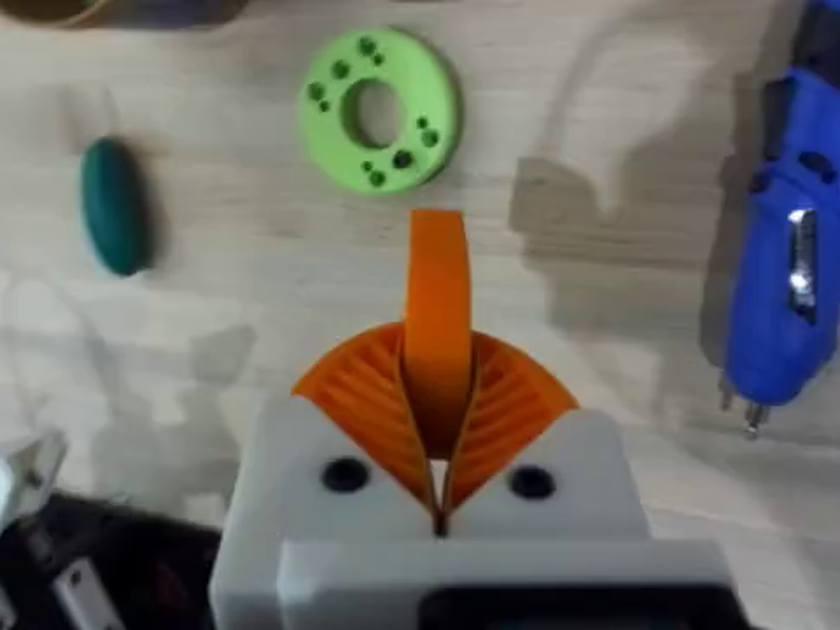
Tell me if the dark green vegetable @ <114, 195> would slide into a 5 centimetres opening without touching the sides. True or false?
True.
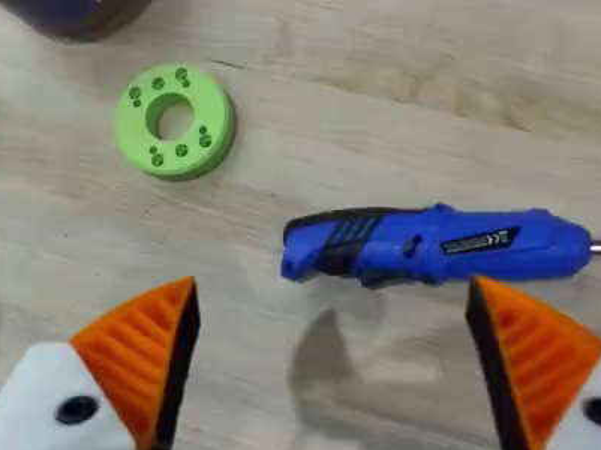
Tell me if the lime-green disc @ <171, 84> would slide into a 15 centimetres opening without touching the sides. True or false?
True.
